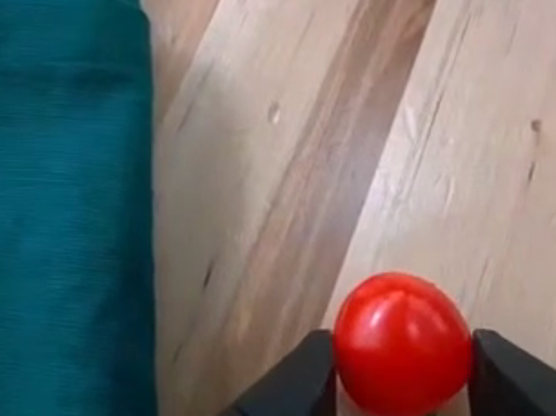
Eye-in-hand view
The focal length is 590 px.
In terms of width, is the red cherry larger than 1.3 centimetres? Yep
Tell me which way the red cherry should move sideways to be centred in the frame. Left
